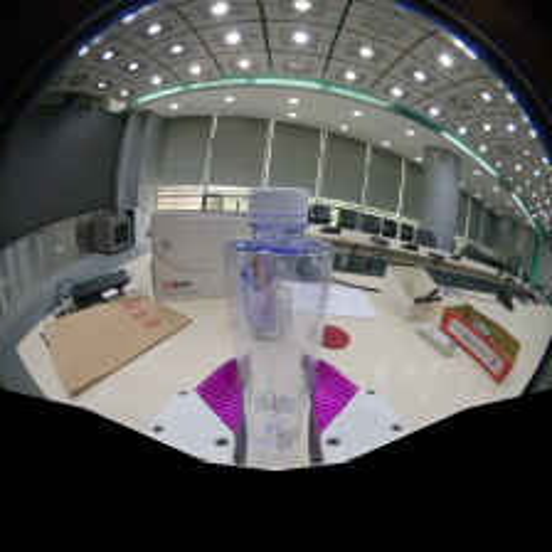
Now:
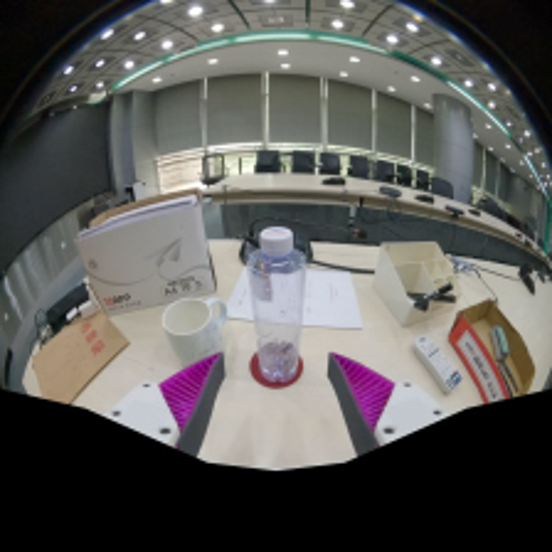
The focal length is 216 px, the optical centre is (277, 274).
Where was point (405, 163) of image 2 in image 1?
[391, 218]
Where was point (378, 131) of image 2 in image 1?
[368, 186]
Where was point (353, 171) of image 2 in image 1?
[343, 224]
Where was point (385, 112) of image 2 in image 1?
[377, 166]
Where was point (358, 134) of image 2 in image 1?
[350, 187]
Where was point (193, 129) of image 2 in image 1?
[197, 165]
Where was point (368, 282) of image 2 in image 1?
[375, 297]
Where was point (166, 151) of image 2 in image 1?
[168, 182]
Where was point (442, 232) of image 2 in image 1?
hidden
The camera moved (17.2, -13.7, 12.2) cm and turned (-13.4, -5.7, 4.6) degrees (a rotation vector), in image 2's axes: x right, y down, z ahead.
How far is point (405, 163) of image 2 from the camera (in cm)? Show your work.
Same point in image 1: (391, 218)
Lens distortion: too large to triangulate
Estimated depth ≈ 459.0 cm
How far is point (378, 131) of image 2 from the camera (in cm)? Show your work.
Same point in image 1: (368, 186)
Lens distortion: too large to triangulate
Estimated depth ≈ 412.0 cm
